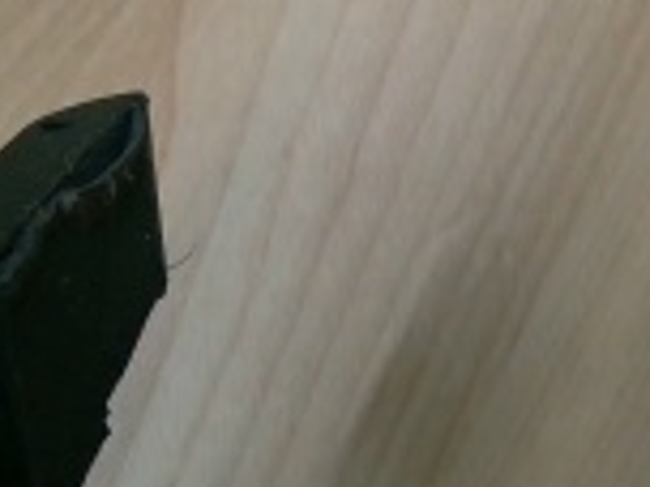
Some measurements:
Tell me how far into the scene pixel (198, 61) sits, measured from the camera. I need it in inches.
6 inches
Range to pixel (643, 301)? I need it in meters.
0.12 meters
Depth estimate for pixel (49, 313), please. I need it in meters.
0.08 meters
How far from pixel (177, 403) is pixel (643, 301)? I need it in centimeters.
7 centimeters
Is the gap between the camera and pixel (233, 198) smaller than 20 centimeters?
yep
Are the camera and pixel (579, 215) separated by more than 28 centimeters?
nope
